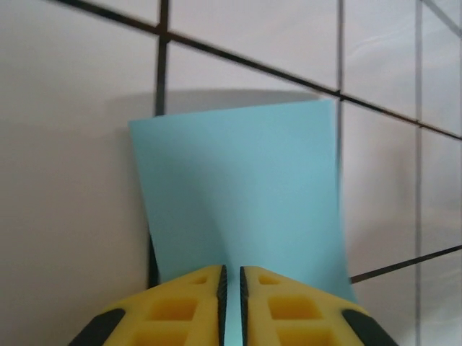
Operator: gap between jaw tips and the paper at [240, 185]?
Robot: 3.5cm
